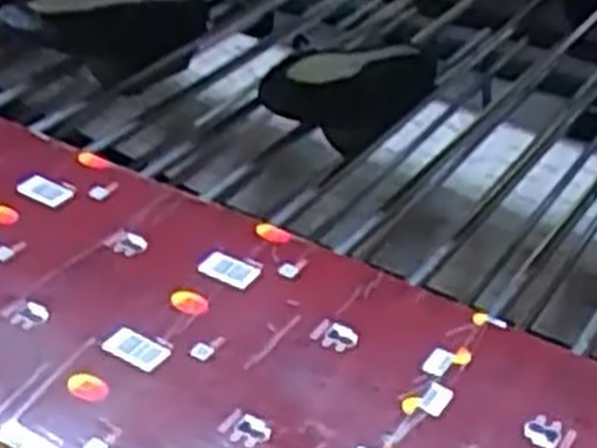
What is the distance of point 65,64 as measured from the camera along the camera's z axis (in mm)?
974

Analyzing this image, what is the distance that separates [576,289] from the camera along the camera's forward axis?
54.02 inches

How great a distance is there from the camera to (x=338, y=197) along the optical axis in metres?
1.606

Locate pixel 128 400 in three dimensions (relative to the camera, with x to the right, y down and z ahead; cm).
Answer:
(-10.1, 10.5, 59.7)

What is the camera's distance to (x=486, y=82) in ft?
5.725

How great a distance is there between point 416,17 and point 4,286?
3.854 ft

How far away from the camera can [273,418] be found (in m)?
0.577

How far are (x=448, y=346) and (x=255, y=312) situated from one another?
0.420 ft

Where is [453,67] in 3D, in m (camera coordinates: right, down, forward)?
(0.275, -0.278, 1.759)

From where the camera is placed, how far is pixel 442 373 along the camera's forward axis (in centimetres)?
60.4

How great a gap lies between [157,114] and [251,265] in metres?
1.008

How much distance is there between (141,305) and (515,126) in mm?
1148

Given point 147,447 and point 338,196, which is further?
point 338,196

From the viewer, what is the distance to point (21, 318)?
64.9 cm

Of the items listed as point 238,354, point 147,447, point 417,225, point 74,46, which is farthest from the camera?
point 417,225

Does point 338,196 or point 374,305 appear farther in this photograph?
point 338,196

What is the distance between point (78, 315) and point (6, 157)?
0.738 feet

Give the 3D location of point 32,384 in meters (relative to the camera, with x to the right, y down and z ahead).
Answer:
(-0.161, 0.097, 0.610)

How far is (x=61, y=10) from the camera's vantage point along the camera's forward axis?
93.8cm

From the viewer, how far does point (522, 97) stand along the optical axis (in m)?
1.594

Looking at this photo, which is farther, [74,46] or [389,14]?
[389,14]

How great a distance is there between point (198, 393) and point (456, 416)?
15.4 centimetres

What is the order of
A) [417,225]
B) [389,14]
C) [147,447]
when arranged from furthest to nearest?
[389,14]
[417,225]
[147,447]
